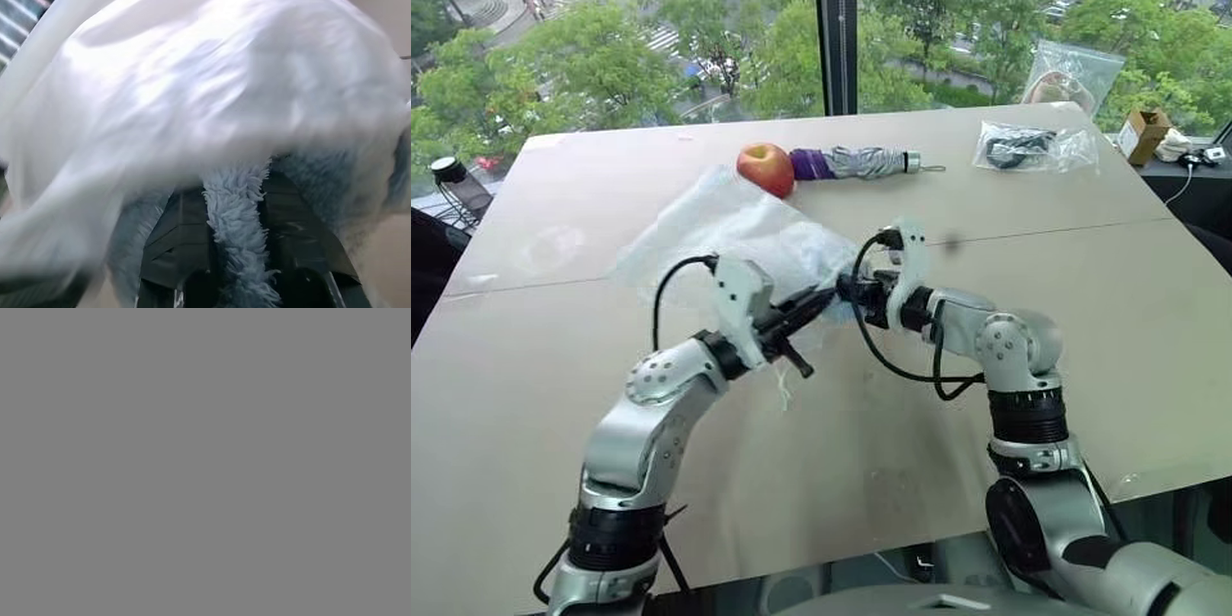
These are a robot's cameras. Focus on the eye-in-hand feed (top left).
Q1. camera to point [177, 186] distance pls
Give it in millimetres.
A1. 77

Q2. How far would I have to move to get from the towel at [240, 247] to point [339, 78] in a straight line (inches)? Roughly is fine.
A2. 2

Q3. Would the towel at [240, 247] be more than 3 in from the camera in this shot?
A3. No.

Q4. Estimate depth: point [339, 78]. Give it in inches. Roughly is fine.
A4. 3

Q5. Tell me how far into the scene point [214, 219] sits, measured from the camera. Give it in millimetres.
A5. 66

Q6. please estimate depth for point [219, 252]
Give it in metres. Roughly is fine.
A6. 0.06

